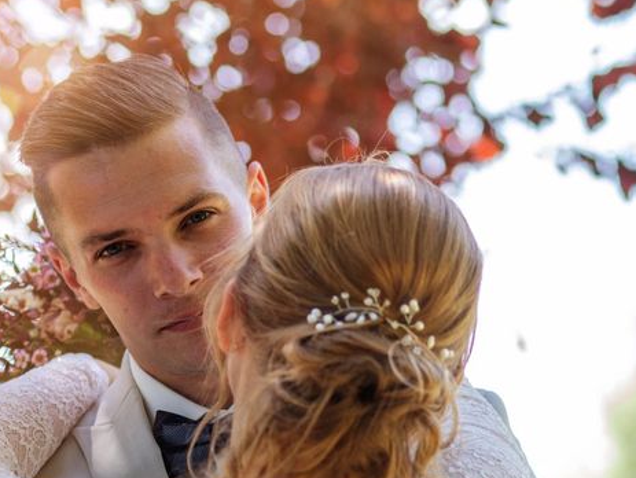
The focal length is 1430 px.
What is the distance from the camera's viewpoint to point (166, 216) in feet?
11.3

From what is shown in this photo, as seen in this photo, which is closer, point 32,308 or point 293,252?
point 293,252

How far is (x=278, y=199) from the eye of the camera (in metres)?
2.70

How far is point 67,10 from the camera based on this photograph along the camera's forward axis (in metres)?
4.85

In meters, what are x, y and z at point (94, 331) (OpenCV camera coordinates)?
(-0.62, 0.26, 3.93)

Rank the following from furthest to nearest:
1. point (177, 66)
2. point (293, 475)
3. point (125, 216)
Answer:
point (177, 66)
point (125, 216)
point (293, 475)

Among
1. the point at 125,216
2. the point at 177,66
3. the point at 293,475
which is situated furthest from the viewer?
the point at 177,66

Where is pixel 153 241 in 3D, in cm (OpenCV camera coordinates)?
(-40, 0, 345)

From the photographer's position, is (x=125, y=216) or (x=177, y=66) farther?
(x=177, y=66)

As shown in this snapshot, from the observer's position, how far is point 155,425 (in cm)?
344

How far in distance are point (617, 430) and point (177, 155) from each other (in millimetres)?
25628

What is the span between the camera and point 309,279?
2528 mm

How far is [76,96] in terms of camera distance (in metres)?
3.64

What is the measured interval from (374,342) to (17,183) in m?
2.26

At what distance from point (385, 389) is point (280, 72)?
246 centimetres

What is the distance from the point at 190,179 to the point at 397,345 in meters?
1.20

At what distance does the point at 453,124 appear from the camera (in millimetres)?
4842

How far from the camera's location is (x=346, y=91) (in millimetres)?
4769

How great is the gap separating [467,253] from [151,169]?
3.78 feet

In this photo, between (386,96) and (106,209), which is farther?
(386,96)

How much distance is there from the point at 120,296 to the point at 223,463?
1.08 metres

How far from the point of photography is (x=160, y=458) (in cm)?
331

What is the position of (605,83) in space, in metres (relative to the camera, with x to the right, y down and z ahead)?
(0.99, -0.54, 4.94)
